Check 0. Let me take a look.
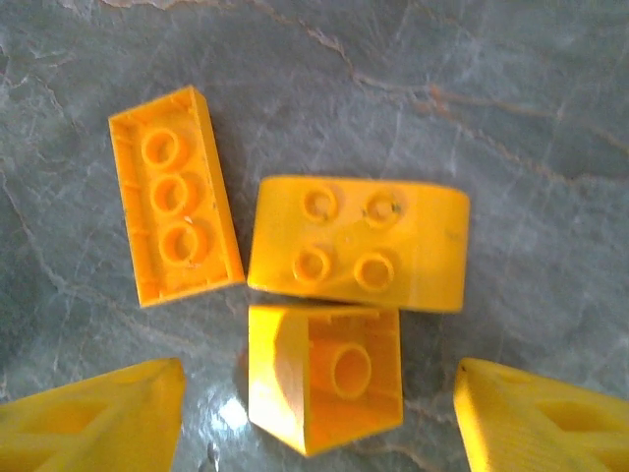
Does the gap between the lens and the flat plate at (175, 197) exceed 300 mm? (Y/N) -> N
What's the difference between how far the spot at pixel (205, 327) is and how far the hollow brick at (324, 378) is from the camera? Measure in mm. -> 31 mm
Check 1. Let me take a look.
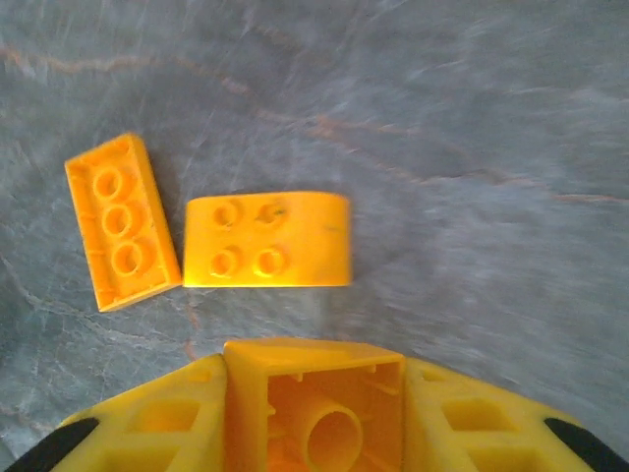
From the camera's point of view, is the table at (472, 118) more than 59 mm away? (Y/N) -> Y
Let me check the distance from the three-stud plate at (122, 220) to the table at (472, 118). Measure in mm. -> 141 mm
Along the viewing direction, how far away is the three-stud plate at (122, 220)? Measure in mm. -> 155 mm
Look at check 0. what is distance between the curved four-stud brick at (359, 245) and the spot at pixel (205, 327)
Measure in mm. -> 61 mm
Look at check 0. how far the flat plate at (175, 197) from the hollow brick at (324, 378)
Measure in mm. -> 73 mm
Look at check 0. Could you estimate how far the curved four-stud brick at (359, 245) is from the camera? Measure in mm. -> 98 mm
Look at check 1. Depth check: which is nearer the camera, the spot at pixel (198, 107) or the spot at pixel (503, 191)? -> the spot at pixel (503, 191)
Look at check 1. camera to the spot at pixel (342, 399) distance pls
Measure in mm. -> 85 mm
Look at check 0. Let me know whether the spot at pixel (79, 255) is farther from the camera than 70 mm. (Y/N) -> Y
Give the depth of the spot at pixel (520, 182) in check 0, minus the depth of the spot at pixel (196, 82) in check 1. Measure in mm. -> -54 mm
